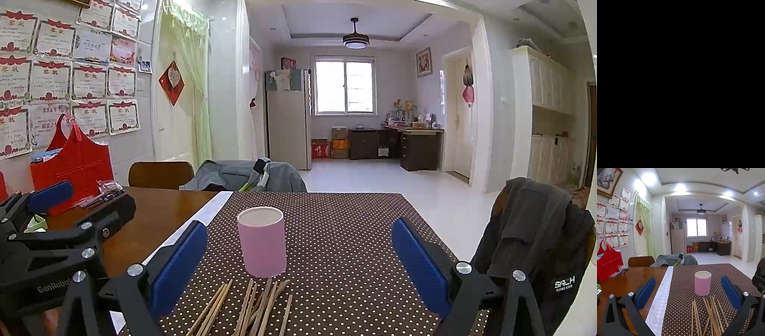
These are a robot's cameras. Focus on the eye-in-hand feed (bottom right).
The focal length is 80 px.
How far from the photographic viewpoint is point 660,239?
2117mm

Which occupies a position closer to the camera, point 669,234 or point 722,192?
point 722,192

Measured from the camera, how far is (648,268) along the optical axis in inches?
26.34

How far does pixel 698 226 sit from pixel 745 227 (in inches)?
94.60

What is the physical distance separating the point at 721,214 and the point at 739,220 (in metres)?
1.450

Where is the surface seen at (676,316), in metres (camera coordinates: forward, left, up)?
(0.209, 0.021, -0.224)

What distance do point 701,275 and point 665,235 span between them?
83.33 inches

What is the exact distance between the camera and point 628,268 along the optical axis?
695mm

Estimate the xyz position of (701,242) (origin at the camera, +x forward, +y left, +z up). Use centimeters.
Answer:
(391.7, -103.6, 49.1)

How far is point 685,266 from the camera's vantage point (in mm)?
678

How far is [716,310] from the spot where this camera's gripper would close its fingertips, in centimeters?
22.1

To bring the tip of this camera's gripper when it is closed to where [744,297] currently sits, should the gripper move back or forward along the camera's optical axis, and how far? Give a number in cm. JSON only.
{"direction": "back", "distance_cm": 8.2}

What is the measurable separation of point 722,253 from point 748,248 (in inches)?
52.18

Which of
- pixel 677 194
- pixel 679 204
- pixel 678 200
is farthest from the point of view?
pixel 679 204

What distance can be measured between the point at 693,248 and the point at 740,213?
109.10 inches

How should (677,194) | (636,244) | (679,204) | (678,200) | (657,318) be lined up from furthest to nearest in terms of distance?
1. (679,204)
2. (678,200)
3. (677,194)
4. (636,244)
5. (657,318)

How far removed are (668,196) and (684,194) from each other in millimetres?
440

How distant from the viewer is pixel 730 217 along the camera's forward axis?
286.7 cm

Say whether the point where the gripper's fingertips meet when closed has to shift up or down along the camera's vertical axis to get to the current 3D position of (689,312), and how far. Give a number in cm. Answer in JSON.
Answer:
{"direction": "down", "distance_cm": 18.0}

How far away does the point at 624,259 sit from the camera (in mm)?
985

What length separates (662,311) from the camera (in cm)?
23.2

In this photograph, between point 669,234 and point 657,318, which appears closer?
point 657,318

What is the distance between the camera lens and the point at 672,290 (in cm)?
37.4

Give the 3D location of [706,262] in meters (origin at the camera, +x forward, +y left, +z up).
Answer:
(2.524, -0.854, -0.339)

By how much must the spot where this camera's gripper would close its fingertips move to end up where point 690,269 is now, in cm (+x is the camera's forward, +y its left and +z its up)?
(47.5, -6.5, -10.2)

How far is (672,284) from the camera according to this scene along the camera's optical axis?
422 millimetres

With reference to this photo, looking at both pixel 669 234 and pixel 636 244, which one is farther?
pixel 669 234
